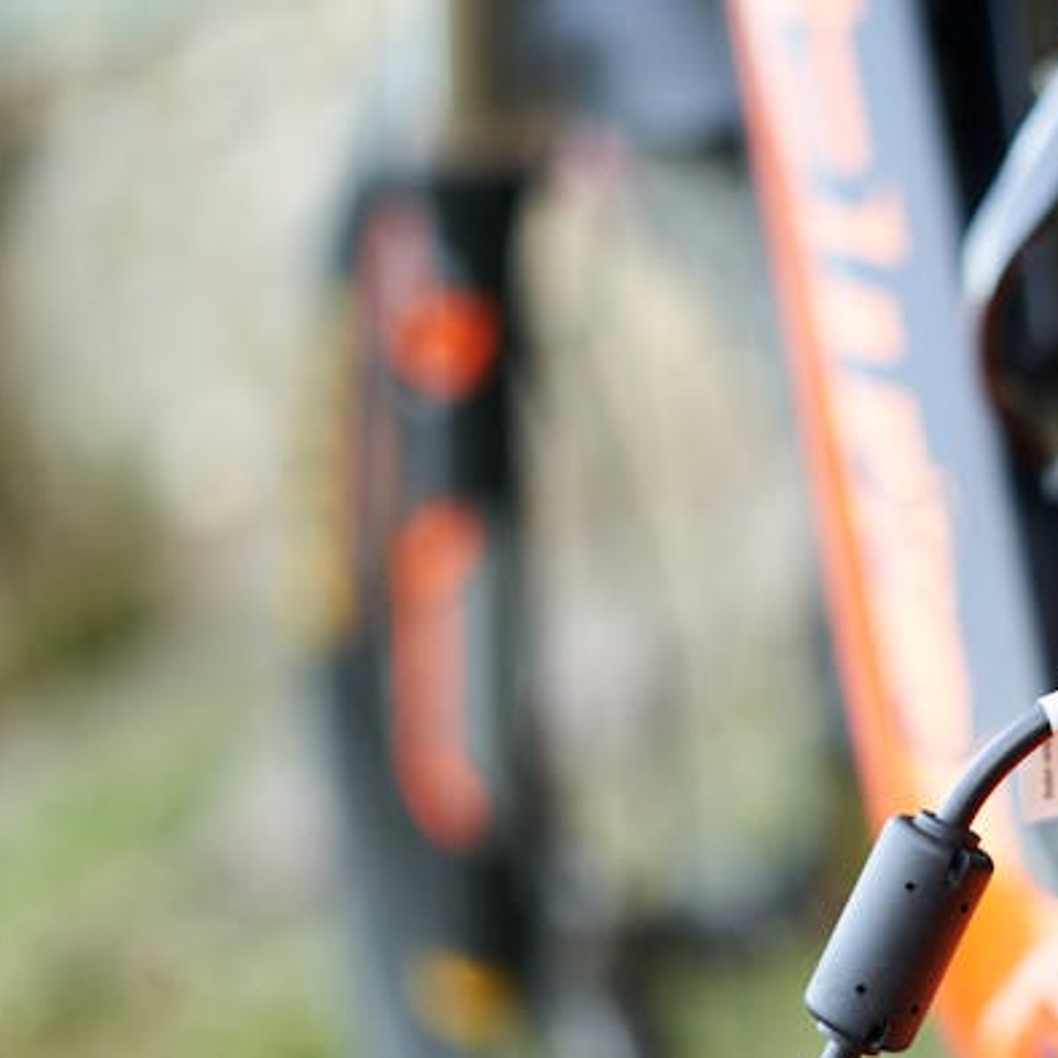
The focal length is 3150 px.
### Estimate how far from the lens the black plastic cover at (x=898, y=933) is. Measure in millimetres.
458mm

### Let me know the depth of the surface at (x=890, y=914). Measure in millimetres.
458mm

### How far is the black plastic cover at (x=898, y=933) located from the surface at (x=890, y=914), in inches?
0.1in

